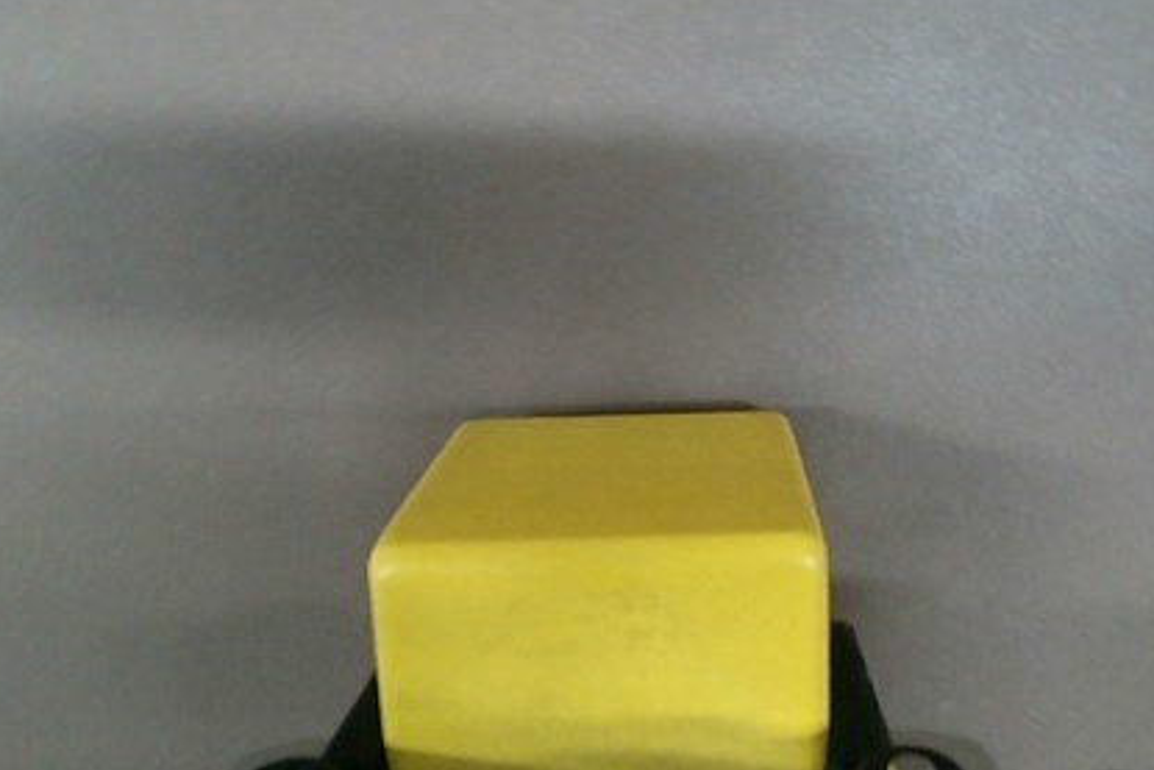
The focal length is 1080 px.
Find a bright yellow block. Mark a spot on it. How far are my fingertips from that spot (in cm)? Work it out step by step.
Where the fingertips would meet: pixel (625, 676), depth ≈ 16.4 cm
Bright yellow block: pixel (599, 585), depth ≈ 11.8 cm
Ahead = object depth - fingertip depth = 11.8 - 16.4 = -4.6 cm
Right of the fingertips ≈ 0.0 cm
Down from the fingertips ≈ -2.7 cm
Distance = sqrt(ahead^2 + right^2 + down^2) = sqrt((-4.6)^2 + 0.0^2 + (-2.7)^2) = 5.3 cm
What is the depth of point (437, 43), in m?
0.165
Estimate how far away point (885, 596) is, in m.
0.173
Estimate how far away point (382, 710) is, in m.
0.121
